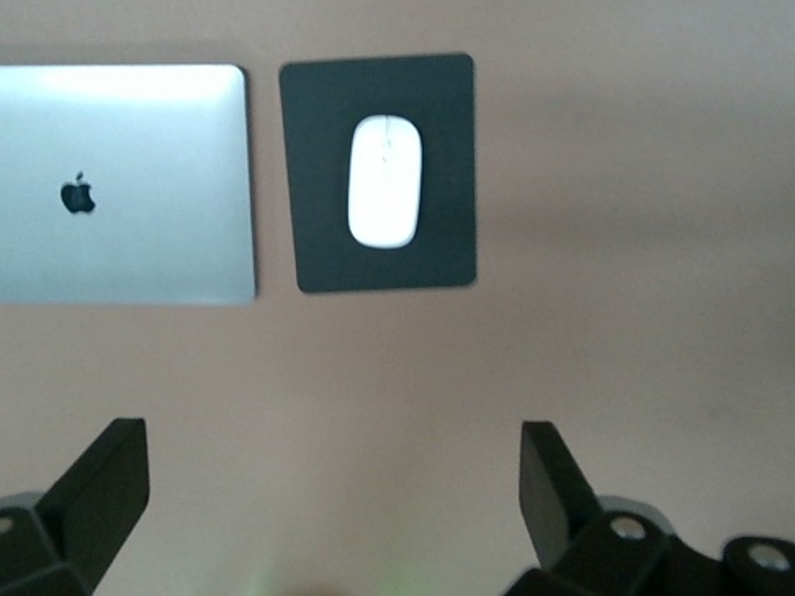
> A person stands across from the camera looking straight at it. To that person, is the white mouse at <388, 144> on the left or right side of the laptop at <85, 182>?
left
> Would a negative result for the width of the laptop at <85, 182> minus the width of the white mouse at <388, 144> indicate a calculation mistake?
yes
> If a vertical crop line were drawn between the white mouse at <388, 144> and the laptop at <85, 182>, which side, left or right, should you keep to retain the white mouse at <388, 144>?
right
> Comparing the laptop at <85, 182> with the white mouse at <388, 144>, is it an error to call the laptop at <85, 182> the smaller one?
yes
